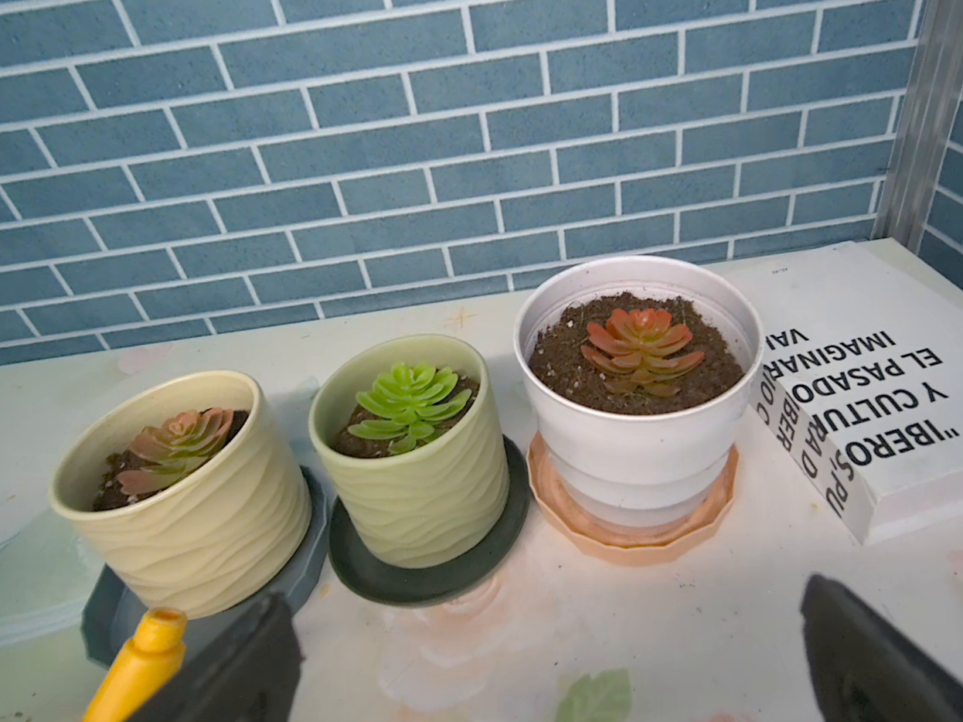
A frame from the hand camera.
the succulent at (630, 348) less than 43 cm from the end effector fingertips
Yep.
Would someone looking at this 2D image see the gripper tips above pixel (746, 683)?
Yep.
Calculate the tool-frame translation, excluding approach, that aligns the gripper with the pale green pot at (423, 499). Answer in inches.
In the gripper's own frame, pointing the fingers straight at the pale green pot at (423, 499) calls for a shift of 2.5 in left and 4.9 in down.
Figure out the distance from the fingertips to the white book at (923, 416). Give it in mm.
Close to 326 mm.
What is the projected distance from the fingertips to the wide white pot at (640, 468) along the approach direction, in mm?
135 mm or so.
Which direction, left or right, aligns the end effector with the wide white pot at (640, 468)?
The wide white pot at (640, 468)? right.
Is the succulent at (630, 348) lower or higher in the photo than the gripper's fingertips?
The succulent at (630, 348) is higher in the photo.
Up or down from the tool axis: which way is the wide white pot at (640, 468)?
In the tool frame, pointing straight at the wide white pot at (640, 468) requires the gripper to move down.
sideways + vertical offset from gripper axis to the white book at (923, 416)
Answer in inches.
In the end effector's frame, pointing the fingers straight at the white book at (923, 416) calls for a shift of 9.3 in right and 4.3 in down.
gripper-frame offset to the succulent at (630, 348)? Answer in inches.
The fingertips will meet the succulent at (630, 348) after a gripper-frame move of 2.0 in right, 2.4 in down and 7.5 in forward.
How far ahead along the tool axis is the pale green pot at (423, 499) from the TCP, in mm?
Approx. 147 mm.
